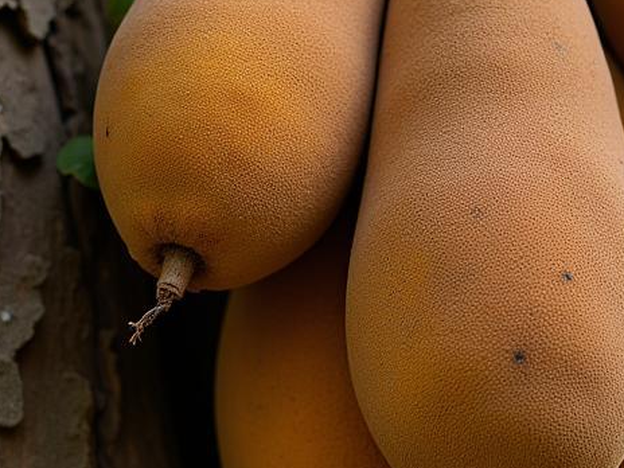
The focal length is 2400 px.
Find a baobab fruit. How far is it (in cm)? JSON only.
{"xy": [495, 234], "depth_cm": 61.7}
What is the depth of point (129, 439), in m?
0.74
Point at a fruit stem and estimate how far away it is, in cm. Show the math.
Location: (168, 287)
Edge pixels: (132, 343), (191, 249)
Apparent size = sqrt((191 - 132)^2 + (343 - 249)^2) = 111 px
Real size ≈ 3.0 cm
Depth = focal length * real size / apparent size = 2400 * 3.0 / 111 = 64.9 cm
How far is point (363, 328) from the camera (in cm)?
63.4
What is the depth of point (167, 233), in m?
0.65
